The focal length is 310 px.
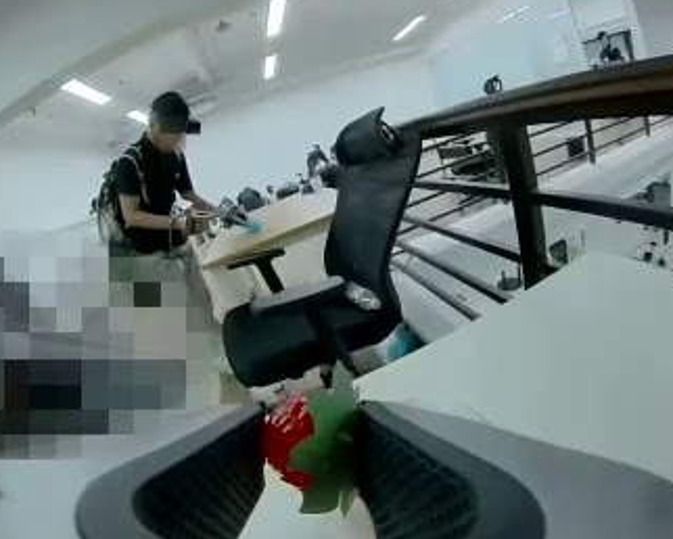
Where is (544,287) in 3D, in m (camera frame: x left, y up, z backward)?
(-0.273, -0.026, -0.374)

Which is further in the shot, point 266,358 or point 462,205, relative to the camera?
point 462,205

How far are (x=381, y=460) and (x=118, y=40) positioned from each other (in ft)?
7.736

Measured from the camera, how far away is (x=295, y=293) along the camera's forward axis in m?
0.755

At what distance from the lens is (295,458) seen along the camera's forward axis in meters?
0.089

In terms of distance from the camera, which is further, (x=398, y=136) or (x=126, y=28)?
(x=126, y=28)

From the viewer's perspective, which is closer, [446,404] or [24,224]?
[446,404]

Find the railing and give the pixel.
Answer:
(655, 80)

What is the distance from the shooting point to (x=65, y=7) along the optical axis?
1.176 meters

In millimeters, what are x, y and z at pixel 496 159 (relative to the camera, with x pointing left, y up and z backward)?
(-1399, 936, -2485)

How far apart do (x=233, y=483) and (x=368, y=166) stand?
112.2cm

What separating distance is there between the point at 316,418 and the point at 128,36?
232.8 centimetres

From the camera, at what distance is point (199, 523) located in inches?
2.56

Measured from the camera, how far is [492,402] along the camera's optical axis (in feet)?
0.876

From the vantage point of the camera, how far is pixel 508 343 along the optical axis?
0.320 metres

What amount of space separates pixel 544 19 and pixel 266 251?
5.929 meters

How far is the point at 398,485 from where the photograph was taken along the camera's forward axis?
3.01 inches

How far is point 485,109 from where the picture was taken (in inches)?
24.25
